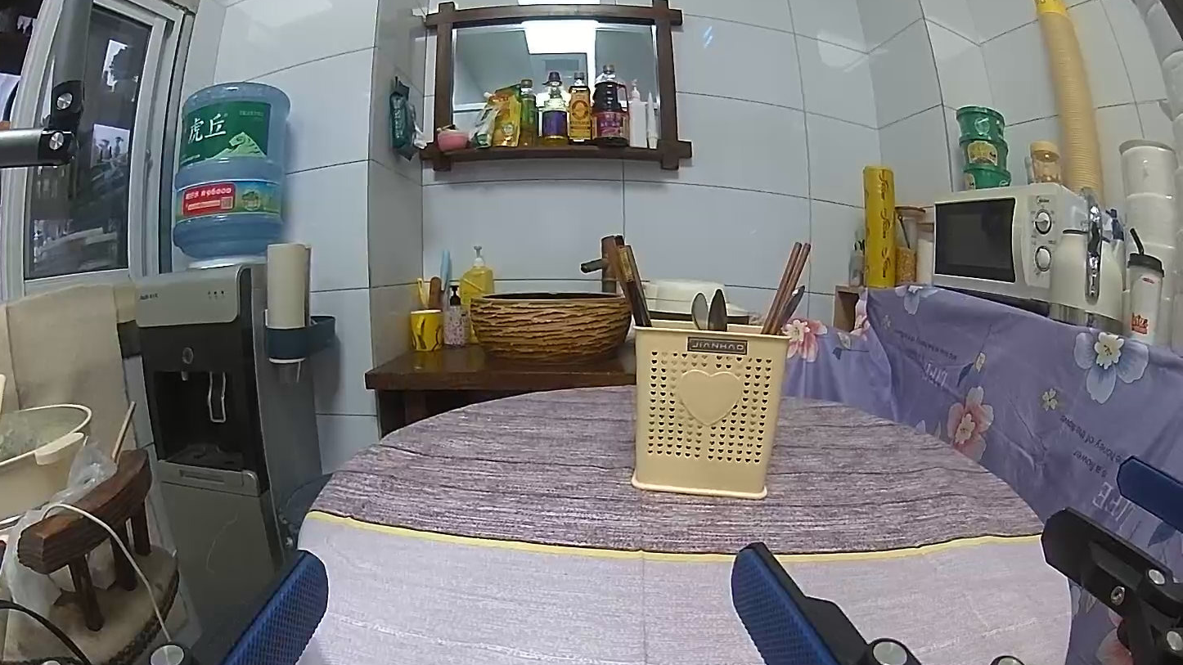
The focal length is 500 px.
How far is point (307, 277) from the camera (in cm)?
88.3
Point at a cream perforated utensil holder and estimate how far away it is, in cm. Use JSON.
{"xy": [709, 415], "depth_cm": 42.8}
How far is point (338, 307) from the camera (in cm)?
108.3
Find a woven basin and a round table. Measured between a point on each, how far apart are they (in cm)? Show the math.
Woven basin: at (550, 325), depth ~ 102.8 cm
Round table: at (529, 635), depth ~ 27.5 cm
Difference in the image plane ~ 30.8 cm
Depth difference = 102.8 - 27.5 = 75.3 cm
Straight-line distance = sqrt(difference in the image plane**2 + depth difference**2) = sqrt(30.8**2 + 75.3**2) = 81.4 cm
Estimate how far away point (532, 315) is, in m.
1.025
